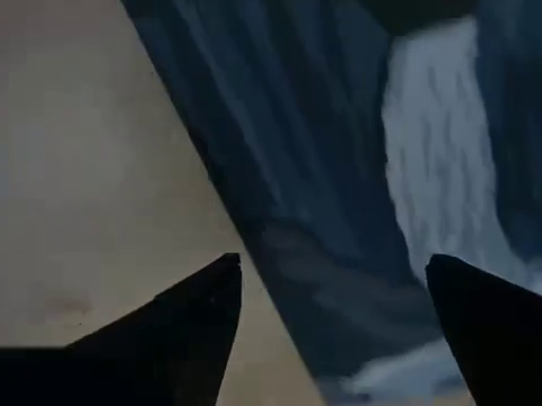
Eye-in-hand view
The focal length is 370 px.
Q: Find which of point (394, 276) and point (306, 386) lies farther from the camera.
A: point (306, 386)
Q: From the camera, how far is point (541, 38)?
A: 0.091m
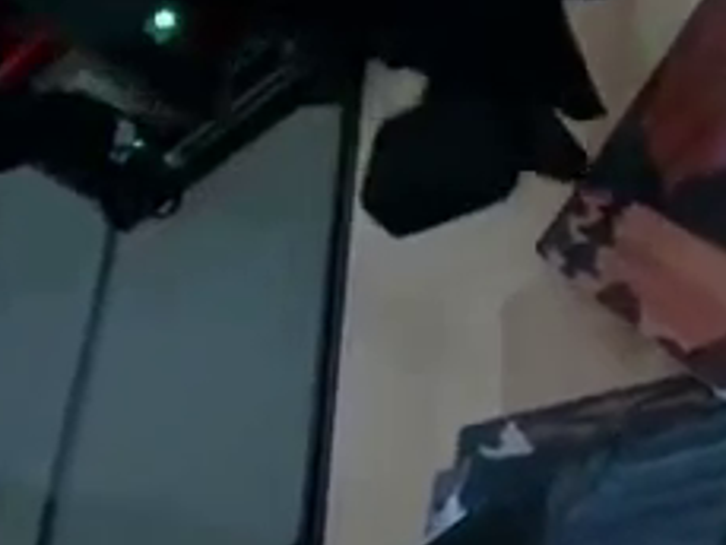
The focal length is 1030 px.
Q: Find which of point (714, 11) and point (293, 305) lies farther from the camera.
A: point (293, 305)
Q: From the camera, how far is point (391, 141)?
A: 0.387m
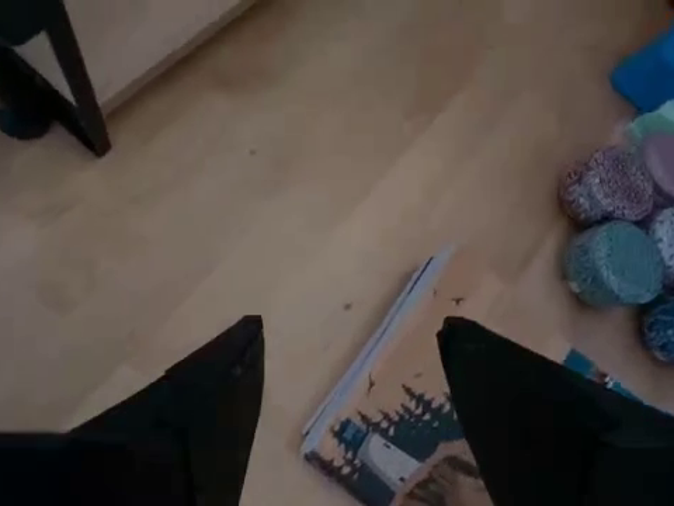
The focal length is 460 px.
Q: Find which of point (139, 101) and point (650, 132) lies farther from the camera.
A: point (650, 132)
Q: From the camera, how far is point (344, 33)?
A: 0.354m
